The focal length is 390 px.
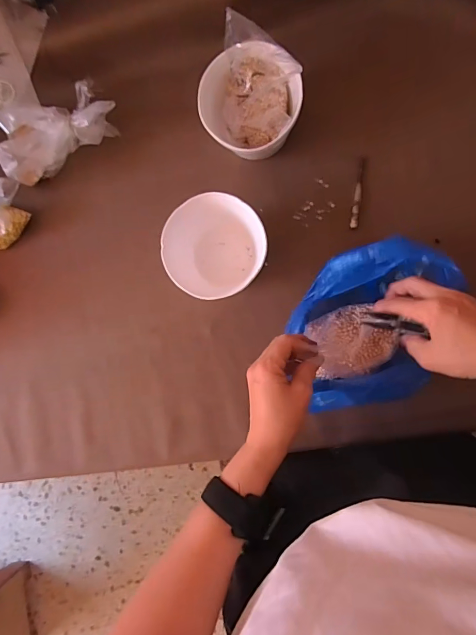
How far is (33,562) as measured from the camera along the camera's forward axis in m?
1.31

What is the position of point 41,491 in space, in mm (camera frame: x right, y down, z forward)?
(-668, 593, 1334)

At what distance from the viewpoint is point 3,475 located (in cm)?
58.3

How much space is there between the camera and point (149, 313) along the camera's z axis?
559mm

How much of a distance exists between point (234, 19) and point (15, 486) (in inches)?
58.69

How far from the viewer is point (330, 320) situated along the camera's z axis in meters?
0.48

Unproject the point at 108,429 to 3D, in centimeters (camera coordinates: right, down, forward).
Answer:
(-18.7, 16.2, 56.8)

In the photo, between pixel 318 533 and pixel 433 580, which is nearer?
pixel 433 580

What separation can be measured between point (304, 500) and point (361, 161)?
0.45m

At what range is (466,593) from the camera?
0.19 m

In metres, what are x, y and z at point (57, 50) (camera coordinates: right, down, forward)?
(-0.234, -0.346, 0.517)

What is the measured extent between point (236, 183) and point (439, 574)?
48.5cm

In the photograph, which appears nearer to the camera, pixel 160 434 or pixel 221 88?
pixel 221 88

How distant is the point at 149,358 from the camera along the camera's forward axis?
1.837 feet

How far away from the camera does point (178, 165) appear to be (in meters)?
0.56

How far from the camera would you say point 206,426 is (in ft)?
1.79

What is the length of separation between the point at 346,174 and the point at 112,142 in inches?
13.12

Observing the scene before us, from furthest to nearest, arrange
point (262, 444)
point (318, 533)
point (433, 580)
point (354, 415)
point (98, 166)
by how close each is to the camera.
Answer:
point (98, 166), point (354, 415), point (262, 444), point (318, 533), point (433, 580)

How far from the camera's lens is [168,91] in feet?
1.77

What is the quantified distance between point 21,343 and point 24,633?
119.7 cm

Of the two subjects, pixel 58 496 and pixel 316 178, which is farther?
pixel 58 496

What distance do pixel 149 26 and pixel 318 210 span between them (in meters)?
0.32

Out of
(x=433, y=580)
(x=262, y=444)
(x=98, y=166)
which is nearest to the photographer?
(x=433, y=580)
